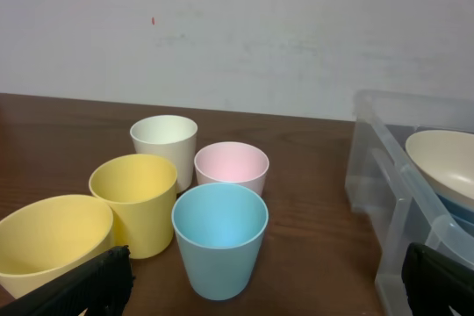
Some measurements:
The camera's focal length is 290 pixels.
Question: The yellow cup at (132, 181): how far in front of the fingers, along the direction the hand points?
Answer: I'd say 0.184 m.

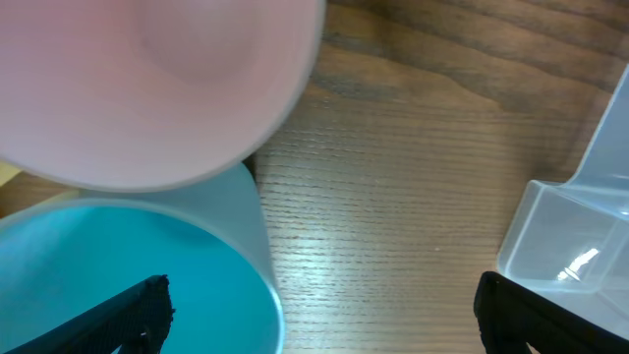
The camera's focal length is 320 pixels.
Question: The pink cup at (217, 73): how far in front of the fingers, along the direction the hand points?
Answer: I'd say 0.072 m.

